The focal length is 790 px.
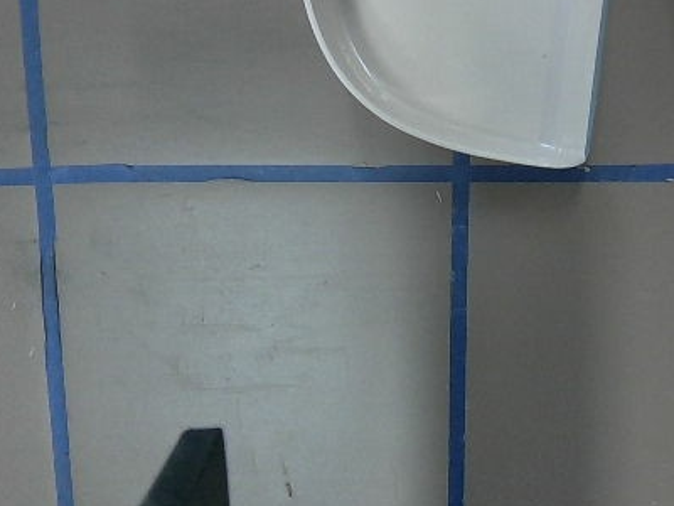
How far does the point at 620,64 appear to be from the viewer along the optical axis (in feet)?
1.398

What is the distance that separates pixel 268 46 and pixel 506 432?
26.4cm

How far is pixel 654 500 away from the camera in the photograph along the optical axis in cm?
46.9

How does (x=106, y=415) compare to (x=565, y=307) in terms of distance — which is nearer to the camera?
(x=565, y=307)

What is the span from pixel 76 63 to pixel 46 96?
2.6 centimetres

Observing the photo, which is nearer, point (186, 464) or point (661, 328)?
point (186, 464)

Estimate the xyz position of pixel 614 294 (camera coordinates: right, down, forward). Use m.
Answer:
(0.162, 0.024, 0.448)

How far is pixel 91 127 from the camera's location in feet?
1.493

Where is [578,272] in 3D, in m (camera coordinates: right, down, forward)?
(0.140, 0.011, 0.448)

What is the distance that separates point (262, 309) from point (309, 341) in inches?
1.31

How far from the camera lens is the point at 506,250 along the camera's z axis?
0.449 m

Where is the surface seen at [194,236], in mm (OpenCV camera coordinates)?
(-81, -9, 462)

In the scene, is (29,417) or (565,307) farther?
(29,417)

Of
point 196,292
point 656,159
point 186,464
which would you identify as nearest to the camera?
point 186,464

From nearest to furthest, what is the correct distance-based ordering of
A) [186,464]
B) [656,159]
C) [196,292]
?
[186,464], [656,159], [196,292]

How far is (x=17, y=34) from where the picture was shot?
449mm

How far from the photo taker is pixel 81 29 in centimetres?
44.6

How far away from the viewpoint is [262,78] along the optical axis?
0.442 metres

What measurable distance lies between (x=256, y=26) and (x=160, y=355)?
19.8 centimetres

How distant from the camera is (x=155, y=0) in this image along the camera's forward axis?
44.0 centimetres

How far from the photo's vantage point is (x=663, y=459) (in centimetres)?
46.4

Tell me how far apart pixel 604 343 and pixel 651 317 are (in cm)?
3.1

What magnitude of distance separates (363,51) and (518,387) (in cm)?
21.4
